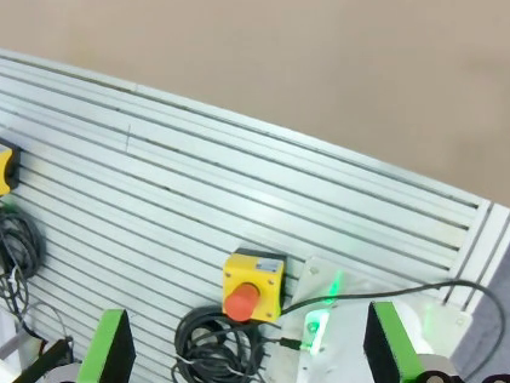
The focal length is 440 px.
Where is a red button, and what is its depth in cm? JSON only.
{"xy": [240, 303], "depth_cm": 51.9}
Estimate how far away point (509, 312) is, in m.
1.24
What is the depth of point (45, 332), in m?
0.83
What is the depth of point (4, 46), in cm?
47.2
